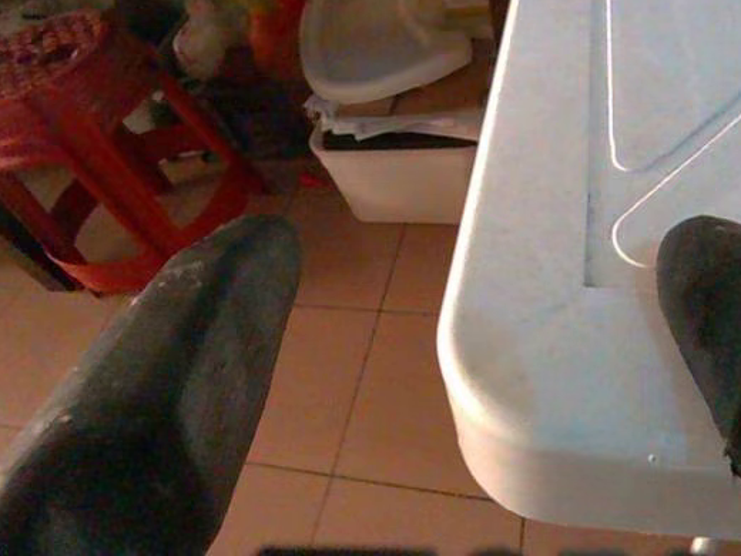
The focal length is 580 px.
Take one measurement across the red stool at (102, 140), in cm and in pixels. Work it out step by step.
Physical size ≈ 32.8 cm
Edge pixels: (17, 216), (171, 80)
Size in pixels = √((171 - 17)² + (216 - 80)²) = 205 px
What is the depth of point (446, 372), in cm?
10.9
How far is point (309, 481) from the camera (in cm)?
81.5
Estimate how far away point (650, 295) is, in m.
0.106
